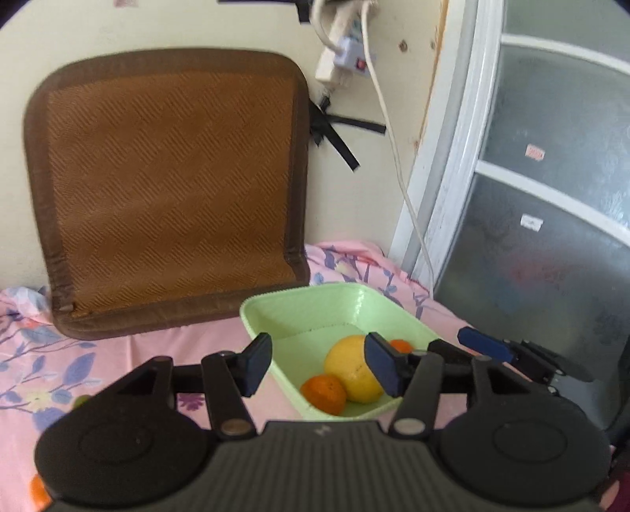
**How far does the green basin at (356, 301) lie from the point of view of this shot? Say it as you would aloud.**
Thirty-six centimetres

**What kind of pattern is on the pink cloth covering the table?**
Flowers and leaves

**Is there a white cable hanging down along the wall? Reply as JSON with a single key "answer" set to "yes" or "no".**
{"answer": "yes"}

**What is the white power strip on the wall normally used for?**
Supplying power to electrical devices

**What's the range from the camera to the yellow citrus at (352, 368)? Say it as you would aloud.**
Twenty-three centimetres

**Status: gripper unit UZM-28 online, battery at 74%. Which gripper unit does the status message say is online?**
UZM-28

